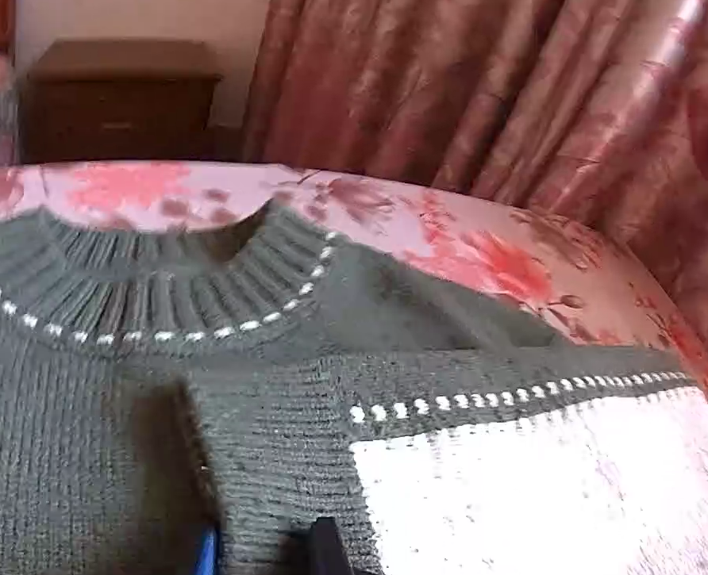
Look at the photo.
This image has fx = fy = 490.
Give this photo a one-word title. Knitwear
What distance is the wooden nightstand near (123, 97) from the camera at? 43 inches.
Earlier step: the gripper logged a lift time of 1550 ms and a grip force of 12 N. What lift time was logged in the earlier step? The logged lift time was 1550 ms.
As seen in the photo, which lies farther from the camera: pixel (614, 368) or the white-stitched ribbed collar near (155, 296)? Pixel (614, 368).
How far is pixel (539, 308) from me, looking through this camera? 12 inches.
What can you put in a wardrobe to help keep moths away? Cedar blocks or lavender sachets
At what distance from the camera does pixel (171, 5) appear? 49 inches.
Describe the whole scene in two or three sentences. A dark grey-green knitted sweater with white stitching and a large white patch lies on a pink surface covered with a floral print, with part of it folded across the front. Behind it hang reddish-pink curtains, and a brown cabinet stands by a pale wall. The tips of a gripper show at the bottom edge.
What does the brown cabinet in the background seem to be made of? It seems to be made of wood.
